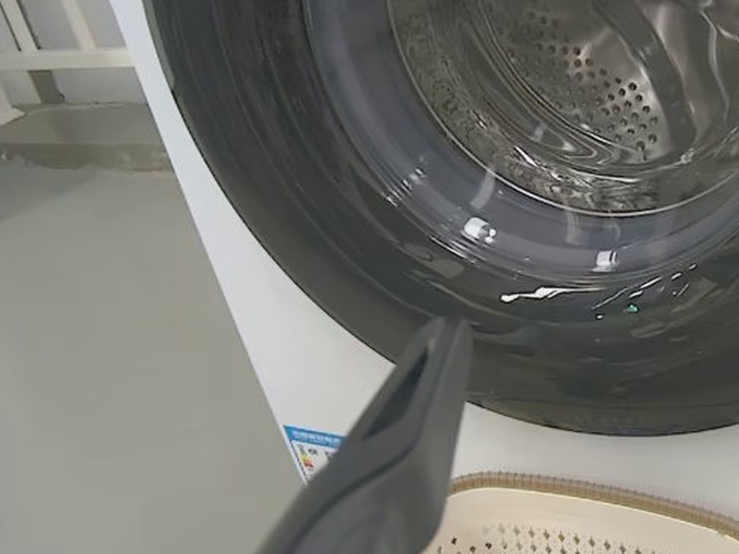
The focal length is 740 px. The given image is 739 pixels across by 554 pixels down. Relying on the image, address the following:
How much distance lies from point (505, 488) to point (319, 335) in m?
0.18

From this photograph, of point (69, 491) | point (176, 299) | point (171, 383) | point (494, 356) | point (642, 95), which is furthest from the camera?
point (176, 299)

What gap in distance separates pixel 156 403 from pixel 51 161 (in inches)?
38.25

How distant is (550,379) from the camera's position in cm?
45.9

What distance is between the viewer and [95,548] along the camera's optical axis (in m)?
0.81

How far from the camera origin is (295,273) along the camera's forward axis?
52.4 centimetres

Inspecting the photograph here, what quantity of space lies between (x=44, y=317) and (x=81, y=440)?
1.161ft

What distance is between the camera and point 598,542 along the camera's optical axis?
0.53 meters

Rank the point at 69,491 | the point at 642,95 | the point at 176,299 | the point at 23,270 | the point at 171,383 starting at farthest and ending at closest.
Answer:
1. the point at 23,270
2. the point at 176,299
3. the point at 171,383
4. the point at 69,491
5. the point at 642,95

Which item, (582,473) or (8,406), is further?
(8,406)

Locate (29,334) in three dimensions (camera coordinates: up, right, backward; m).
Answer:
(-0.077, -0.462, -1.219)

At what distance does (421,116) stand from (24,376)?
0.82 m

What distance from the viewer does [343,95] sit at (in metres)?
0.48

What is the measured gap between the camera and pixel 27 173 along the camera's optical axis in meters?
1.83

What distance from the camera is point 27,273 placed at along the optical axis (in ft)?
4.63

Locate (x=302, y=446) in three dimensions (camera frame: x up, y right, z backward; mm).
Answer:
(-146, -52, -689)

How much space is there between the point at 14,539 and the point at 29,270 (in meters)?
0.67

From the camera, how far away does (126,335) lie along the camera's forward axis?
1151 mm

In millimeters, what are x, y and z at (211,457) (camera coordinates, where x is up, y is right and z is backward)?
(-190, -158, -876)

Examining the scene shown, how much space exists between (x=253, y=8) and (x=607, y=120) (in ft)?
0.71

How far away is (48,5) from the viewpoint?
1602 mm

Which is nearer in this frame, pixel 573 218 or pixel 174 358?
pixel 573 218

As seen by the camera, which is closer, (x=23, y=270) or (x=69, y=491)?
(x=69, y=491)
